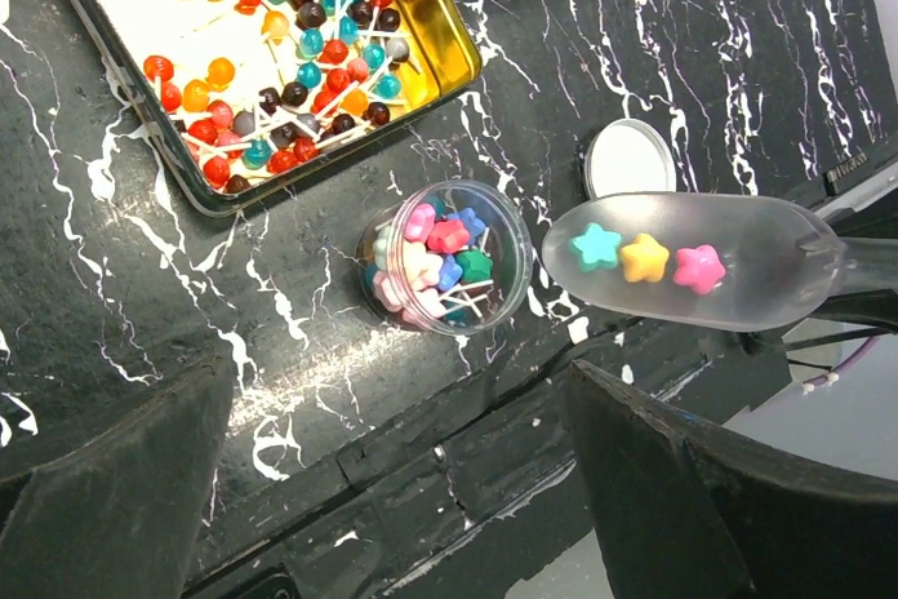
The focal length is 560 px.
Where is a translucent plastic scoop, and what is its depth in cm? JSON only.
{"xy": [777, 263], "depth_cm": 22.5}
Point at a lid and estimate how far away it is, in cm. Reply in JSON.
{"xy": [628, 158], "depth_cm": 42.2}
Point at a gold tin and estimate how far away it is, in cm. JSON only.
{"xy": [443, 45], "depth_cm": 32.3}
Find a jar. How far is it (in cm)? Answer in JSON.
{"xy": [447, 252], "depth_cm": 31.9}
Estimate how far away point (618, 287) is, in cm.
25.0
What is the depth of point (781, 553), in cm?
6.5
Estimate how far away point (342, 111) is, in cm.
32.1
